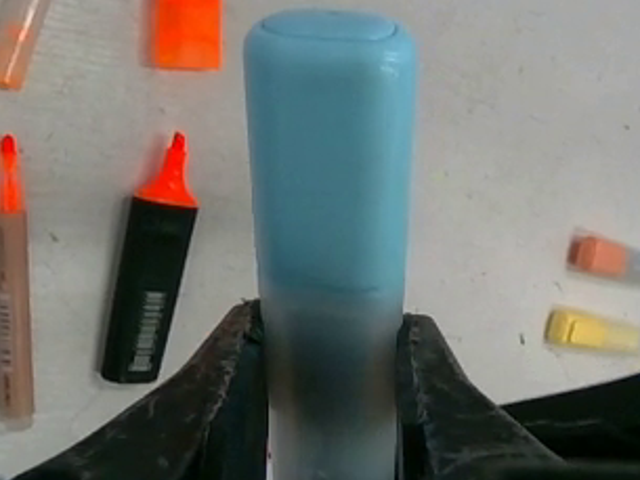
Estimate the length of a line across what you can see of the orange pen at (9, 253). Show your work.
Real size ≈ 10.3 cm
Edges: (5, 137), (15, 424)
Size in pixels = √((15 − 5)² + (424 − 137)²) = 287 px
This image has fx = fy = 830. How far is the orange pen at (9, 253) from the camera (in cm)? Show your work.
Depth = focal length × real size / size in pixels = 830 × 10.3 / 287 = 29.8 cm
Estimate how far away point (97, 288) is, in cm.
31.8
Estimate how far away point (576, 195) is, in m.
0.533
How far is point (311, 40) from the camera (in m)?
0.107
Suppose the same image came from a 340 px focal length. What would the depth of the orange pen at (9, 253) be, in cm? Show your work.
Depth = focal length × real size / size in pixels = 340 × 10.3 / 287 = 12.2 cm
